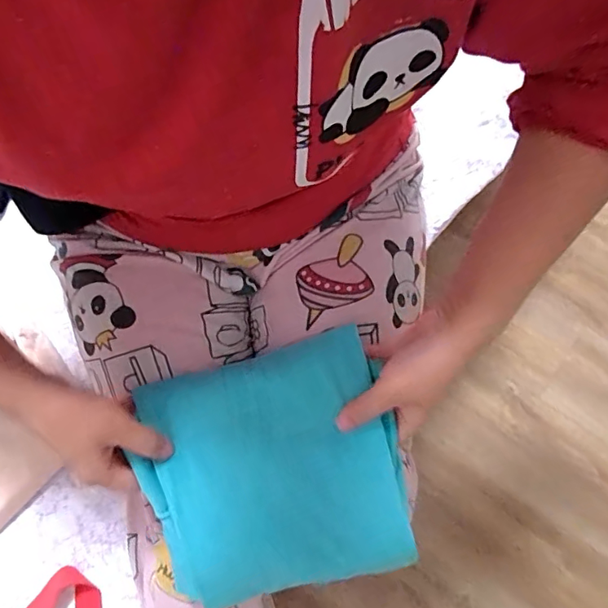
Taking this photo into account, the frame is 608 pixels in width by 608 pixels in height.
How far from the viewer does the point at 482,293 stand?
13.07 inches

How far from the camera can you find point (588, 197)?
1.023ft

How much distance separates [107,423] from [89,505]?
0.210m

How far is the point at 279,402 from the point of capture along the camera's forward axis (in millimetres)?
382

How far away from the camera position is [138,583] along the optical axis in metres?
0.474

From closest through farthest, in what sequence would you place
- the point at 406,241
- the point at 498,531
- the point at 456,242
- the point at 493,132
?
the point at 406,241, the point at 493,132, the point at 498,531, the point at 456,242

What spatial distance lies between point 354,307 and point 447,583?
0.659 metres

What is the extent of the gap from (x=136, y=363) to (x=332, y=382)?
16.9 cm

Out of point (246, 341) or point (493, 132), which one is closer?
point (246, 341)

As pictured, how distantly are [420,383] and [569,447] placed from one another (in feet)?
2.320

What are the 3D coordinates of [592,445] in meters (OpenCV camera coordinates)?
(0.516, 0.256, 0.895)

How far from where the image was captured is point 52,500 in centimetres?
49.1

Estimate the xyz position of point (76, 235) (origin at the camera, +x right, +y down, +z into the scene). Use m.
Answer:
(-0.212, -0.063, 0.454)

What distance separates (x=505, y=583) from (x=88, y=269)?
842mm

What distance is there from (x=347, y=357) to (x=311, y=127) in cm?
18.1

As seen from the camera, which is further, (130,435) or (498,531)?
(498,531)

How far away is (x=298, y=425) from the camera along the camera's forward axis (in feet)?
1.240

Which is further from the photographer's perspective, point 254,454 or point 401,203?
point 401,203

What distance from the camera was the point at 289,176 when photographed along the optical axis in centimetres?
31.9

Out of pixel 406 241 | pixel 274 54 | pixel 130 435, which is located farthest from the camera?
pixel 406 241

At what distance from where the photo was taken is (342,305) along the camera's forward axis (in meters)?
0.423

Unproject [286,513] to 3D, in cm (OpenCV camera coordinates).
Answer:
(-1.3, 15.8, 35.8)

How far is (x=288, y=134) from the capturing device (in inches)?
11.15
